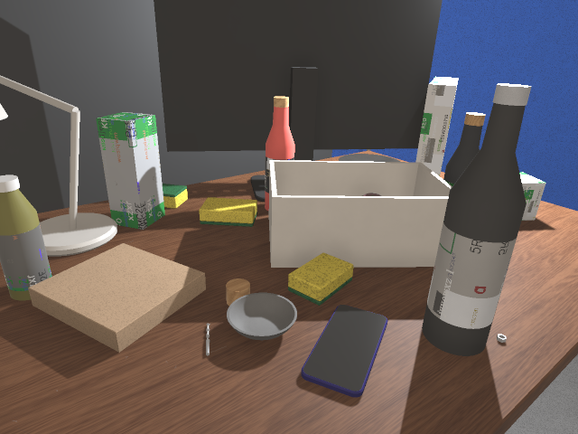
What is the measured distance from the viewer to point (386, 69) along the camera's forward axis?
2.999 feet

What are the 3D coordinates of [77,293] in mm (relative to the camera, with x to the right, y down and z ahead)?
(-270, 97, 518)

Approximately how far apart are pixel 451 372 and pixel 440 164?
487 millimetres

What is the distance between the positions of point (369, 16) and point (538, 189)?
1.650ft

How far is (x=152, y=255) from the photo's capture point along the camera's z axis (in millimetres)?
613

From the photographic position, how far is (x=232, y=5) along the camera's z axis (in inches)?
31.91

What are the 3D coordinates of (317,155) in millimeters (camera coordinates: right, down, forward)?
(104, -227, 1486)

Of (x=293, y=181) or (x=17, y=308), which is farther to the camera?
(x=293, y=181)

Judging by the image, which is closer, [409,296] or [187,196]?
[409,296]

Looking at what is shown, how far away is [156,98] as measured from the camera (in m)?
1.062

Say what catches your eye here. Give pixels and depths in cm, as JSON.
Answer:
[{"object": "sponge", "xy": [321, 278], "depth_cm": 57.1}, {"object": "bottle", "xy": [479, 234], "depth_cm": 41.8}, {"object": "box", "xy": [132, 168], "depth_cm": 71.2}]

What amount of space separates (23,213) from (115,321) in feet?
0.622

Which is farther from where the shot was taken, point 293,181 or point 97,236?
point 293,181

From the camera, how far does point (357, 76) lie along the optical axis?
2.983 ft

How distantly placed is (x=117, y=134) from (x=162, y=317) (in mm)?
349

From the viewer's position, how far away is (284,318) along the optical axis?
0.519 meters

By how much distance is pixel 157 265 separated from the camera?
0.587m

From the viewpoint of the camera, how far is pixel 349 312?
0.534 m
